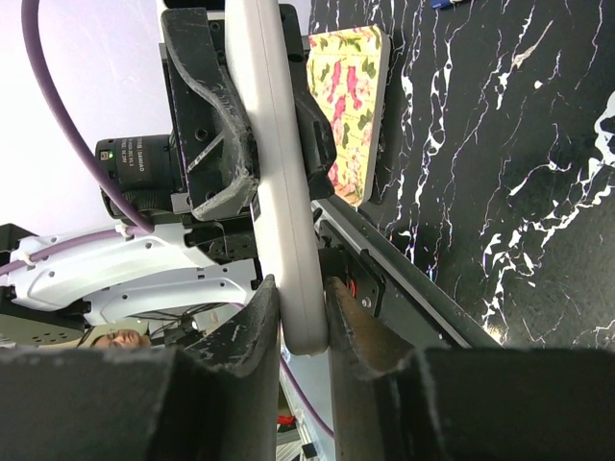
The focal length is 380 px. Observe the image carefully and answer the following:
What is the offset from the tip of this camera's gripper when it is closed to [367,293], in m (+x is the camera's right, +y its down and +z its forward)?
(0.076, 0.058, 0.349)

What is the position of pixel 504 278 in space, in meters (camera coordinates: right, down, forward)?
(0.155, 0.035, 0.300)

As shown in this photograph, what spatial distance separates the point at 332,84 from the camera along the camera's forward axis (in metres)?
0.554

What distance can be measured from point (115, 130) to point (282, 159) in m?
0.641

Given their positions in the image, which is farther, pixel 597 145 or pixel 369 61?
pixel 369 61

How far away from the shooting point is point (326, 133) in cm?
11.7

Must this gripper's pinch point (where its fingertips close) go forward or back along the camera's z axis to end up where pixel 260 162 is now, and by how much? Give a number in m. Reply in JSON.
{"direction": "back", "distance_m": 0.029}

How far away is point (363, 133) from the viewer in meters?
0.479

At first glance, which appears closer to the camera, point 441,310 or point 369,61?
point 441,310

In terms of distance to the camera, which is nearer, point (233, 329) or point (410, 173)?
point (233, 329)

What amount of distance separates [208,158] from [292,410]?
34.95 inches

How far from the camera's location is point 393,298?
453mm

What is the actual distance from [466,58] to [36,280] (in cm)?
42.7

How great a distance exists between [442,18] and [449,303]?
0.266 meters

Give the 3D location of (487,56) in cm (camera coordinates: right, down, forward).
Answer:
(14.0, -14.2, 29.6)

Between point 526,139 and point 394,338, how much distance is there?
0.250 metres

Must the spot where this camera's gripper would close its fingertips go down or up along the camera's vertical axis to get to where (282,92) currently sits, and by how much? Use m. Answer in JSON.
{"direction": "up", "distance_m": 0.065}

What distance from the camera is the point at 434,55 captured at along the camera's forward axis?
1.160 feet

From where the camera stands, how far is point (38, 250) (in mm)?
344

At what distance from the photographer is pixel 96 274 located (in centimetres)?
34.1

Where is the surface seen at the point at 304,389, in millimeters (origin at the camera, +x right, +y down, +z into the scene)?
(-16, 340, 824)

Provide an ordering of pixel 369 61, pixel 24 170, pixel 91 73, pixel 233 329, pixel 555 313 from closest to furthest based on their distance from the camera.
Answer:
pixel 233 329, pixel 555 313, pixel 369 61, pixel 91 73, pixel 24 170

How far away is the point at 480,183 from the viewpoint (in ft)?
1.033

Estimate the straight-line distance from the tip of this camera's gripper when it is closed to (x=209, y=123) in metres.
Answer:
0.089

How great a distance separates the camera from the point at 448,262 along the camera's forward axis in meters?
0.360

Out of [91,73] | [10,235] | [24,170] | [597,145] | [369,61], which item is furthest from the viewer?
[24,170]

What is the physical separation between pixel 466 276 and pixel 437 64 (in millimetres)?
198
